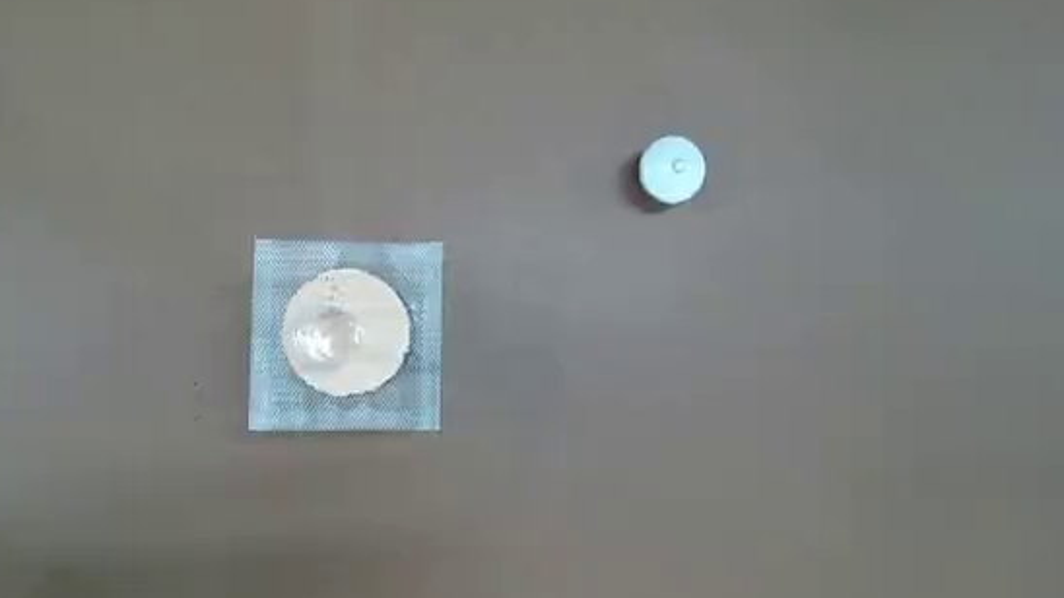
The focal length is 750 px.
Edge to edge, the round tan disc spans 8 cm.
